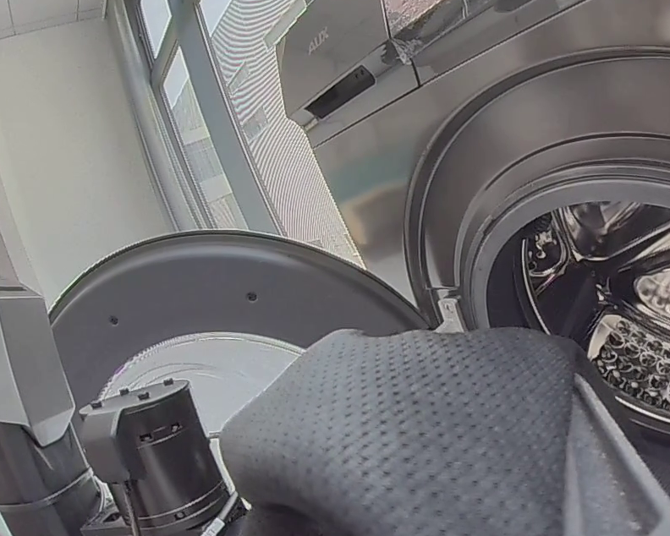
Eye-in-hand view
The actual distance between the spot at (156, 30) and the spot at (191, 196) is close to 133.4 cm.
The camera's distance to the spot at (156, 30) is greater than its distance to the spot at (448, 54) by 301.6 cm.
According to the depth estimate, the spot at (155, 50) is 340.4 cm from the camera.
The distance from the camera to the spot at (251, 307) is 40.3 cm.
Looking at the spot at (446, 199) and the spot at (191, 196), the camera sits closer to the spot at (446, 199).
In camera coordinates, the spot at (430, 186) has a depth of 35.1 cm.
